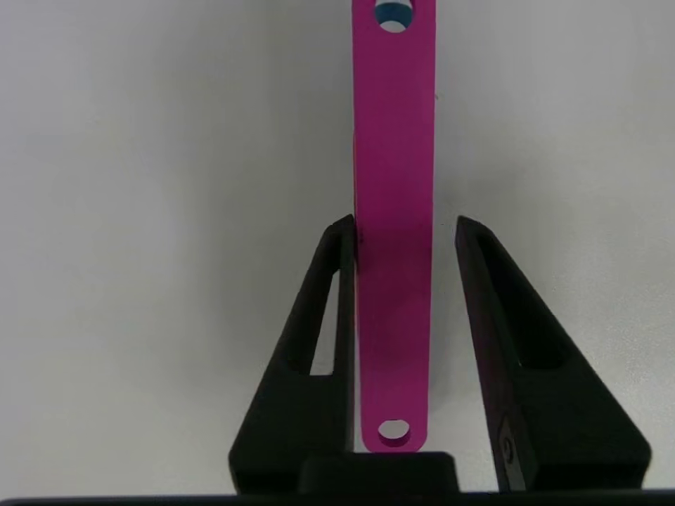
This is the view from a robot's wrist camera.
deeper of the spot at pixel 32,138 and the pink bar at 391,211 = spot at pixel 32,138
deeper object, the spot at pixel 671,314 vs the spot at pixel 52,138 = spot at pixel 52,138
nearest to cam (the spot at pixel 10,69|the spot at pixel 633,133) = spot at pixel 633,133
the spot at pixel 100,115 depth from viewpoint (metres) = 0.15
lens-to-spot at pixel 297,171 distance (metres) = 0.14
